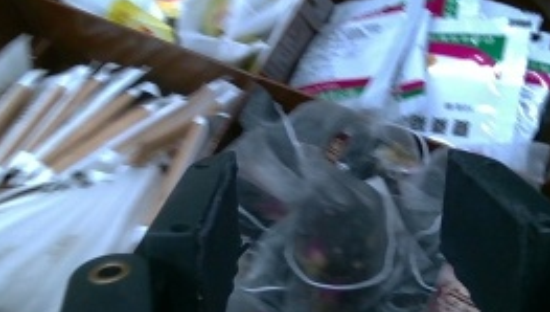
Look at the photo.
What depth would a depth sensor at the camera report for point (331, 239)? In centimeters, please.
15.1 centimetres.
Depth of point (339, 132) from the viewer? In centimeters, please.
16.9 centimetres.
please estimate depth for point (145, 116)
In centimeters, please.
18.8 centimetres.
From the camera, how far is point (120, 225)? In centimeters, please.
15.8 centimetres.
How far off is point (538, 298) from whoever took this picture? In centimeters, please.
7.0 centimetres.
